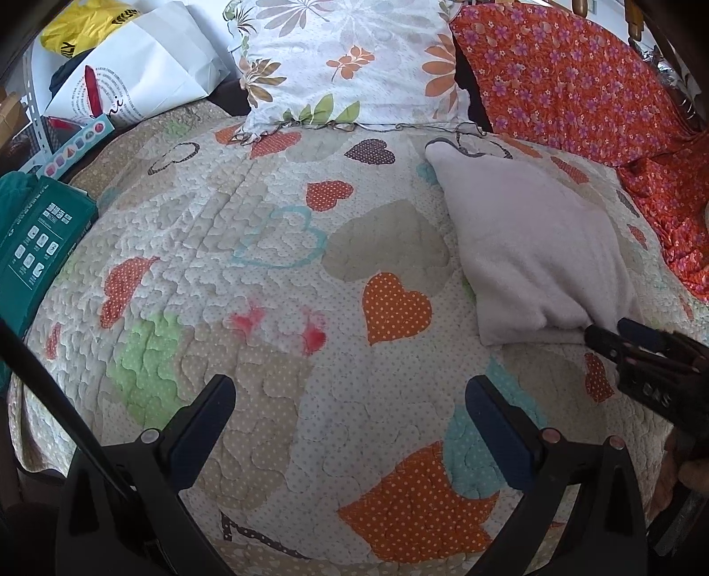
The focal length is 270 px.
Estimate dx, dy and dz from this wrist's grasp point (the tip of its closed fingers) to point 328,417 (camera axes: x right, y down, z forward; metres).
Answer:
(-0.013, 0.037, 0.021)

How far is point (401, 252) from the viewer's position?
236 millimetres

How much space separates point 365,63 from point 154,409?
526 millimetres

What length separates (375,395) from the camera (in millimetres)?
162

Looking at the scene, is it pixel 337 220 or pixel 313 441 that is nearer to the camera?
pixel 313 441

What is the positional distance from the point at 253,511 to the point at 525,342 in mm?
221

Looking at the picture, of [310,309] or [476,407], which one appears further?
[310,309]

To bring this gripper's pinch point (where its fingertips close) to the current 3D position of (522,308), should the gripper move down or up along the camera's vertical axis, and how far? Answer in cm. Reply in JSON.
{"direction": "up", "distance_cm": 2.7}

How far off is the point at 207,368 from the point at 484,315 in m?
0.20

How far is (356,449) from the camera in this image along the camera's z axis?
0.14 metres

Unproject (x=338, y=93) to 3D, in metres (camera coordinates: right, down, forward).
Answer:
(-0.021, -0.339, 0.362)

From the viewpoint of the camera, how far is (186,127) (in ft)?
1.54

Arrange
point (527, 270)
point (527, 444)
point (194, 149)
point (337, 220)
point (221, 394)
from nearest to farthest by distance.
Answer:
point (527, 444)
point (221, 394)
point (527, 270)
point (337, 220)
point (194, 149)

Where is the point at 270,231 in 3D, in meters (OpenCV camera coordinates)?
(-0.080, -0.065, 0.259)

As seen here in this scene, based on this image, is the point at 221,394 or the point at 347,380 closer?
the point at 221,394

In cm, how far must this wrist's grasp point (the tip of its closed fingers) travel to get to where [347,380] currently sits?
4.0

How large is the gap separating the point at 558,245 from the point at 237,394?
0.27 meters

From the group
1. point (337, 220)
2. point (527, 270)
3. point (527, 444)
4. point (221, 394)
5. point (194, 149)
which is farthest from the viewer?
point (194, 149)

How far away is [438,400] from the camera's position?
0.16 meters

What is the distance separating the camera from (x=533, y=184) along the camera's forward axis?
240 mm

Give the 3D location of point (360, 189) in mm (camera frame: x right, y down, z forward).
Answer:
(12, -125, 301)

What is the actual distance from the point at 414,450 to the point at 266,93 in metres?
0.55

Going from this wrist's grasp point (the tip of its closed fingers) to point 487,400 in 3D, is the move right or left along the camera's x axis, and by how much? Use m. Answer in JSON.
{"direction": "right", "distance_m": 0.050}

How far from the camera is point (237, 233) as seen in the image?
0.847 feet

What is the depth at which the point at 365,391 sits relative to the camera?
163 millimetres

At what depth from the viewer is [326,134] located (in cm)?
38.2

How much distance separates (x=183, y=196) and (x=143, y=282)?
0.15 meters
